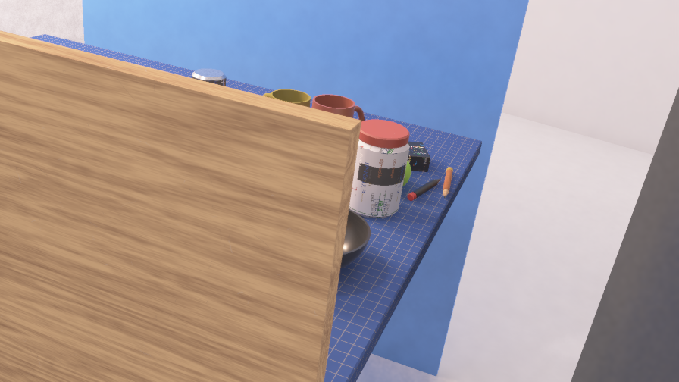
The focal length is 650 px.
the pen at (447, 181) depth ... 1057 millimetres
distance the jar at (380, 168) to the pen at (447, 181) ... 203 millimetres
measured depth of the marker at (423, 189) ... 1020 millimetres
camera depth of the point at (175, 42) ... 1625 millimetres
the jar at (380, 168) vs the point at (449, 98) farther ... the point at (449, 98)
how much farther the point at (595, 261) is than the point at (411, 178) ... 1301 millimetres
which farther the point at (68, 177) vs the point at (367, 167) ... the point at (367, 167)
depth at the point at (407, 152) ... 909 millimetres
